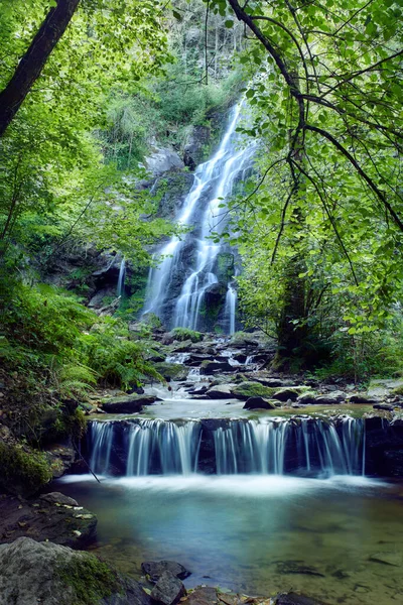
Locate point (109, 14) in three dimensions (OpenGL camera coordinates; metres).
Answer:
(-1.66, 5.17, -7.62)

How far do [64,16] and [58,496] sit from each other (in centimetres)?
569

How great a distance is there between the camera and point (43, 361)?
21.0ft

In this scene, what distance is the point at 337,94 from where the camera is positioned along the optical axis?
2.90 metres

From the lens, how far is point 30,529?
3.89 metres

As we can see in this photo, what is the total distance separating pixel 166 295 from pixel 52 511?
1994 cm

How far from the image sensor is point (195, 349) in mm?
17000

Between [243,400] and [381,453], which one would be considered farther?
[243,400]

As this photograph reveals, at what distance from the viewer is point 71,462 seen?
634cm

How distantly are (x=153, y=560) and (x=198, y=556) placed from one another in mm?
477

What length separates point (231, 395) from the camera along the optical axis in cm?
991

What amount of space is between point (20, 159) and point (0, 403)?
13.5 feet

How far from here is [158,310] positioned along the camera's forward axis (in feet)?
77.7

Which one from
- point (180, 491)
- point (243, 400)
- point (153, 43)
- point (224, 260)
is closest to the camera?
point (180, 491)

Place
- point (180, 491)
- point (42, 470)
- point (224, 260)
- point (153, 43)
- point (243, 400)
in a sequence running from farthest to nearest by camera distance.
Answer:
1. point (224, 260)
2. point (243, 400)
3. point (153, 43)
4. point (180, 491)
5. point (42, 470)

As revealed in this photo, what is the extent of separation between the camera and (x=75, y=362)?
7.64 metres

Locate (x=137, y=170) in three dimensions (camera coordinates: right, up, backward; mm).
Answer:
(-1634, 3359, -10836)

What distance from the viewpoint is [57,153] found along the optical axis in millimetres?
8016

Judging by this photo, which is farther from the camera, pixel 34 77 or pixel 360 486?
pixel 360 486

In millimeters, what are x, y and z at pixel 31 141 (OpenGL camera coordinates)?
(-2901, 2746, -7250)

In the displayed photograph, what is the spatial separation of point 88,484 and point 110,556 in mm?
2287

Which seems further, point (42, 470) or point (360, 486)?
point (360, 486)

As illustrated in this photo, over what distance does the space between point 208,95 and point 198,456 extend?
3453 centimetres
